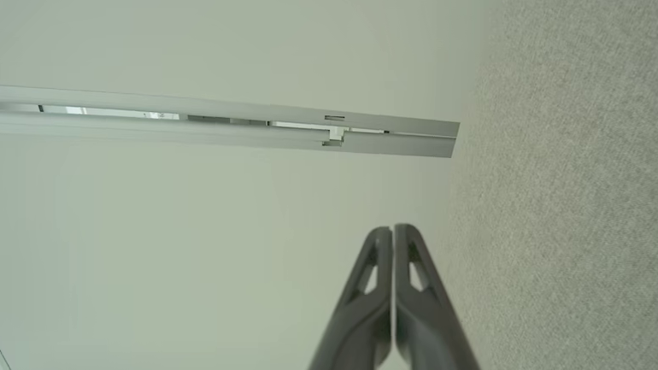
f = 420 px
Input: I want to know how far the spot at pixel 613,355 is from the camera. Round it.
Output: 17 centimeters
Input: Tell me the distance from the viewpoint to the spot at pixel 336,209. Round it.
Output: 87 centimeters
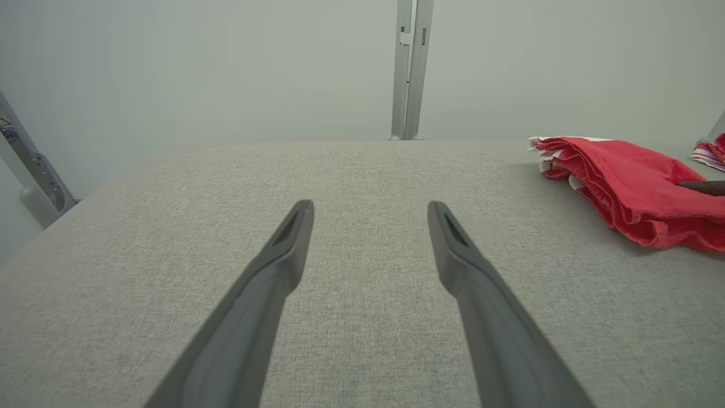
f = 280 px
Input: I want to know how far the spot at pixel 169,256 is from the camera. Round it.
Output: 24 centimeters
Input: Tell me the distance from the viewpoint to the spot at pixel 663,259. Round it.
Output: 22 centimeters
